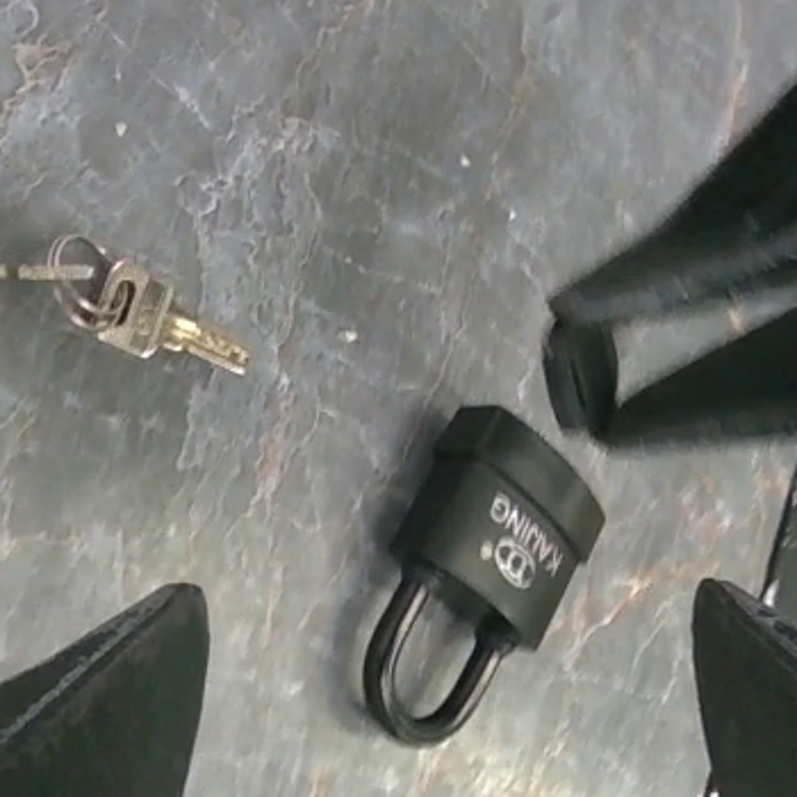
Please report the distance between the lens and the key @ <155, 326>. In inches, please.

8.7 in.

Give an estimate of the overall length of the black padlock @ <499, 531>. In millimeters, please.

87 mm.

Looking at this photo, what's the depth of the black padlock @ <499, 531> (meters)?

0.263 m.

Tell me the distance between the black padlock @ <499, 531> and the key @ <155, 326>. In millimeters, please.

102 mm.

